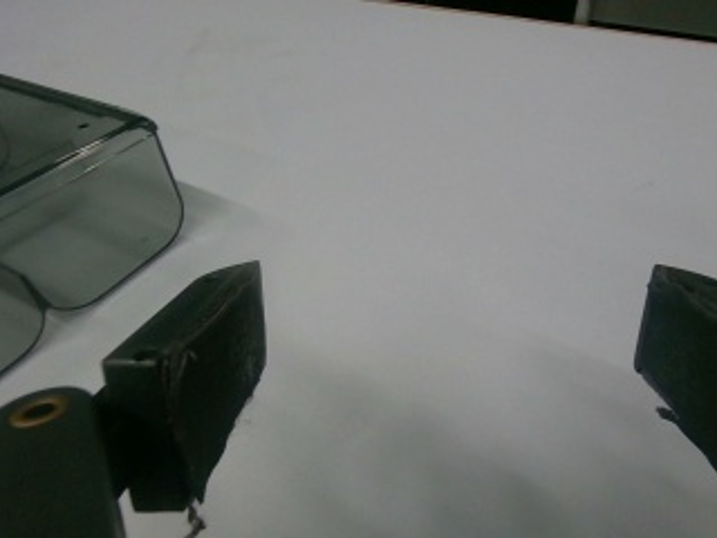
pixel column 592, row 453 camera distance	5 in.
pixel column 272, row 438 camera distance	5 in.
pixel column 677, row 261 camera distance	7 in.
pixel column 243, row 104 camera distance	12 in.
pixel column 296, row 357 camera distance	6 in.
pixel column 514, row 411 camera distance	5 in.
